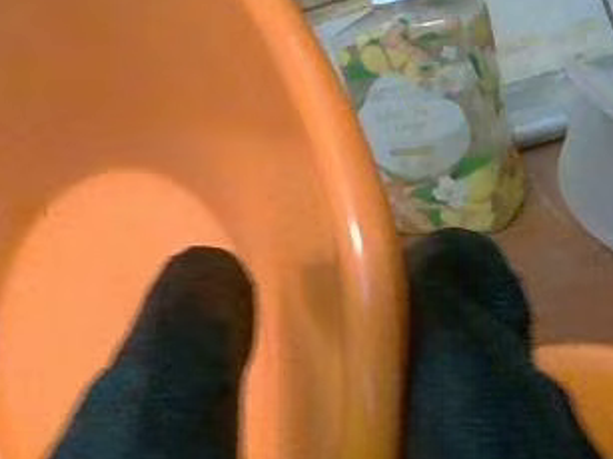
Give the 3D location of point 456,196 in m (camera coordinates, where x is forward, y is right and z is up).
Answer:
(0.433, 0.078, 0.018)

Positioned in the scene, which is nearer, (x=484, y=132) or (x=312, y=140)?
(x=312, y=140)

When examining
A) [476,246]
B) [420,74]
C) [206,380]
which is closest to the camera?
[206,380]

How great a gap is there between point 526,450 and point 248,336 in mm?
30

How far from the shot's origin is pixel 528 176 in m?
0.477

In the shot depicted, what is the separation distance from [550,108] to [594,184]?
109 millimetres

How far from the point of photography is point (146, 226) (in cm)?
16.8

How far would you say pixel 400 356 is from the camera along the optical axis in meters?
0.074

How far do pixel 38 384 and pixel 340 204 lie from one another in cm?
14.4

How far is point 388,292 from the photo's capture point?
0.075 meters

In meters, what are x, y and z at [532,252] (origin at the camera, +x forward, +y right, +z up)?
(0.410, 0.111, -0.011)

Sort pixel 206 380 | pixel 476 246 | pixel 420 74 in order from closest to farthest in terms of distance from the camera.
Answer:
pixel 206 380 → pixel 476 246 → pixel 420 74

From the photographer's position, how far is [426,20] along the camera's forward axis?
40.5cm

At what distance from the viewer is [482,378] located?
0.070 metres

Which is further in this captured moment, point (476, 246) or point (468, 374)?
point (476, 246)

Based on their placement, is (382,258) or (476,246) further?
(476,246)

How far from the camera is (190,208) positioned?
0.156m

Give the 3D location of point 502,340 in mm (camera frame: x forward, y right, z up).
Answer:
(75, 17, -10)

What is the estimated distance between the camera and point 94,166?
0.180 m

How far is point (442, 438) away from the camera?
0.066 metres

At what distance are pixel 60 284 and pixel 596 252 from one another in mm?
280

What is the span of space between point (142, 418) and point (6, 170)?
148 millimetres
